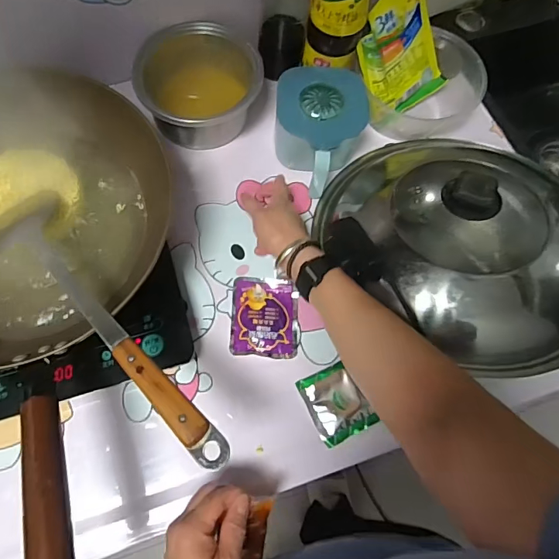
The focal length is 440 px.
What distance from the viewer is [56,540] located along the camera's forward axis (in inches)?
12.78

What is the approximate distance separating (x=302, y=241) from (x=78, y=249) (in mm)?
243

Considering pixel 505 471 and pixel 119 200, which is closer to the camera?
pixel 505 471

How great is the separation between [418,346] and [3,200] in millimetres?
457

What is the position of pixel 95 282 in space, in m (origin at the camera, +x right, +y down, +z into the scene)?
(-0.195, 0.002, 0.453)

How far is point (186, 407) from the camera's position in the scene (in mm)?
351

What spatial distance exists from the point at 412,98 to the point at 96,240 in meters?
0.467

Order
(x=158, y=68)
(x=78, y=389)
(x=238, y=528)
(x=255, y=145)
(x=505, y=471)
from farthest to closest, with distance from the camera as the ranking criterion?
(x=255, y=145), (x=158, y=68), (x=78, y=389), (x=238, y=528), (x=505, y=471)

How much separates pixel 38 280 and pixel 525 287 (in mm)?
551

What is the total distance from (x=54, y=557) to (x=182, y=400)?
13.2 cm

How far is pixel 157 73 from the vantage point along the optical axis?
52.3cm

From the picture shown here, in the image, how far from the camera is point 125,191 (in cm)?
48.9

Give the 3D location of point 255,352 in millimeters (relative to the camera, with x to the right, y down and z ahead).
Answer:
(-29, 80, 514)

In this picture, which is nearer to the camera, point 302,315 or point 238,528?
point 238,528

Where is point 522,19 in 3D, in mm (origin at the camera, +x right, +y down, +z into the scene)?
(376, -407, 684)

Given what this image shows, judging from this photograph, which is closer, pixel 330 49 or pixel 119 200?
pixel 119 200

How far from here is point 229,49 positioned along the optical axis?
565 mm

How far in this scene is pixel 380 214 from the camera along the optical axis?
54.6 centimetres

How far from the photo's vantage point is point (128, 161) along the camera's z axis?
0.489 m

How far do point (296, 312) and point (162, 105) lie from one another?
12.25 inches

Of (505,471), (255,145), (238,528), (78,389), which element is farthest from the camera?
(255,145)

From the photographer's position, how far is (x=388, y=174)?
23.43 inches

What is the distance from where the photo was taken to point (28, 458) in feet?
1.106
